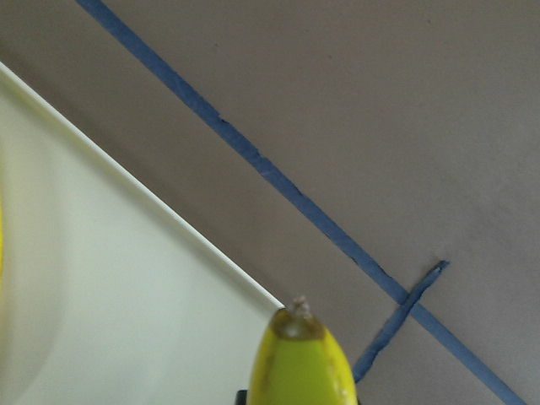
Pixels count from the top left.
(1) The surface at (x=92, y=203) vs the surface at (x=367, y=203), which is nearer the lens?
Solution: The surface at (x=92, y=203)
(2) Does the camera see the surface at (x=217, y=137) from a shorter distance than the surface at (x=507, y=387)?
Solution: Yes
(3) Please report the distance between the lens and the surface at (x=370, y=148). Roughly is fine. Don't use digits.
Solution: Two hundred fifty-three millimetres
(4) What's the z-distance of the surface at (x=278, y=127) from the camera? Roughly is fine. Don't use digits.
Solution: Two hundred forty millimetres
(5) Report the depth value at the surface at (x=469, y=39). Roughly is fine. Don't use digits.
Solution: Two hundred seventy-two millimetres
